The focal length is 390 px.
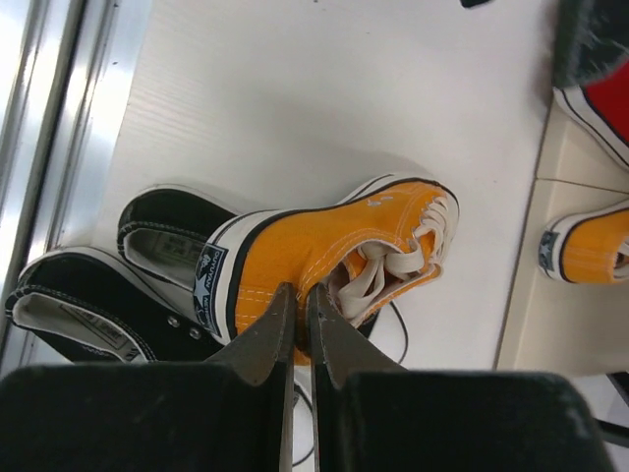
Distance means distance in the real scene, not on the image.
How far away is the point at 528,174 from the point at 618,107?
0.094 m

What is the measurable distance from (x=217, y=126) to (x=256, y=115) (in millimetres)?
30

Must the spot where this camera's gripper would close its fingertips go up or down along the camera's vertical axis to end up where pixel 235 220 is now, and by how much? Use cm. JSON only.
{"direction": "up", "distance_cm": 2.9}

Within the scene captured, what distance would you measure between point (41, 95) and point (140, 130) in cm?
5.7

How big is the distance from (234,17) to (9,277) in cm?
23.0

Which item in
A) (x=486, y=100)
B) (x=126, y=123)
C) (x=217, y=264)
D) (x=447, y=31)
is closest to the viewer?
(x=217, y=264)

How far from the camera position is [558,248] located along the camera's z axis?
0.367 meters

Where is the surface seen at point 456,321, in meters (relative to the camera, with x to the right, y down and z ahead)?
(0.150, 0.087, 0.406)

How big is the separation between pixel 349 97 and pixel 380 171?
2.66 inches

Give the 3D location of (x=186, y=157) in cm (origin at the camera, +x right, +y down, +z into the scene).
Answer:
(-9.1, -5.8, 27.3)

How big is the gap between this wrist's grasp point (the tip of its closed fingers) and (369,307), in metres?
0.053

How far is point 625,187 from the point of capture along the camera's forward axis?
0.433 metres

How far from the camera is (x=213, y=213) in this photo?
246 mm

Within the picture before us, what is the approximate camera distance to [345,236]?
0.158m

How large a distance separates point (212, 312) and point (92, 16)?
21.3 cm

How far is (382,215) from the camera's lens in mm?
204

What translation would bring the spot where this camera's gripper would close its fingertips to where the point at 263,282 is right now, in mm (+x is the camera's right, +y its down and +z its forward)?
(-16, -3, 1)

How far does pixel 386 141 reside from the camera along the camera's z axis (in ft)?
1.090

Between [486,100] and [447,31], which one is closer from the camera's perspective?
[447,31]

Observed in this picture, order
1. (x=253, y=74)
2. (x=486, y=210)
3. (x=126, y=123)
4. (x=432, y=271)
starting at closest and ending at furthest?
(x=432, y=271) → (x=126, y=123) → (x=253, y=74) → (x=486, y=210)

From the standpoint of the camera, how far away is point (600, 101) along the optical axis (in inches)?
13.15

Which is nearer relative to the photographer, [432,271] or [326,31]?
[432,271]

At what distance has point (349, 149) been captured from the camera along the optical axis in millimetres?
320

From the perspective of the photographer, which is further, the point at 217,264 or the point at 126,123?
the point at 126,123

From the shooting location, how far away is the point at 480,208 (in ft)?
1.274

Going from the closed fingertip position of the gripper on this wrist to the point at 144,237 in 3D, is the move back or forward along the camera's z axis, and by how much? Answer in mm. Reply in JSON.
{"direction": "forward", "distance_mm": 61}

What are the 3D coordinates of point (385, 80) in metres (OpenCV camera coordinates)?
(0.060, -0.133, 0.321)
